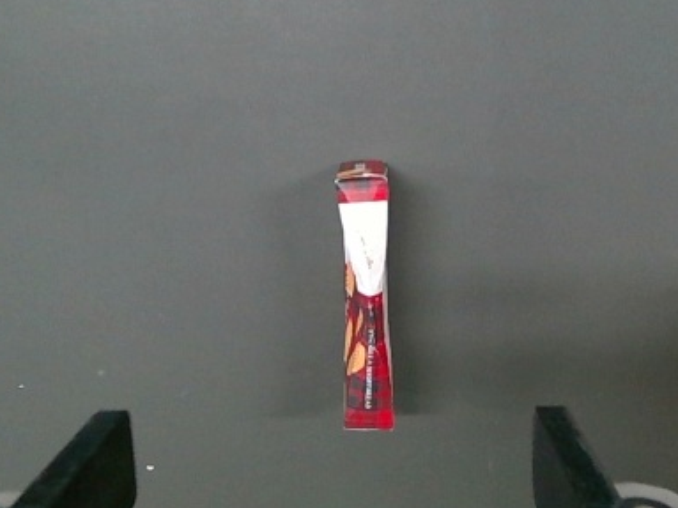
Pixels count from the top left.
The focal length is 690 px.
Camera distance of pixel (20,169)? -> 0.657m
Camera distance of pixel (507,277)? -> 0.640m
Camera distance of pixel (227,61)? -> 0.615m
Camera distance of pixel (524,487)? -> 0.690m
Camera distance of pixel (351,291)? -> 0.563m
Camera distance of pixel (592,177)? -> 0.611m
how far away is pixel (287,296) from the camera in this shot -> 0.664m
Pixel (592,177) to pixel (227,61), how far? -> 0.348m
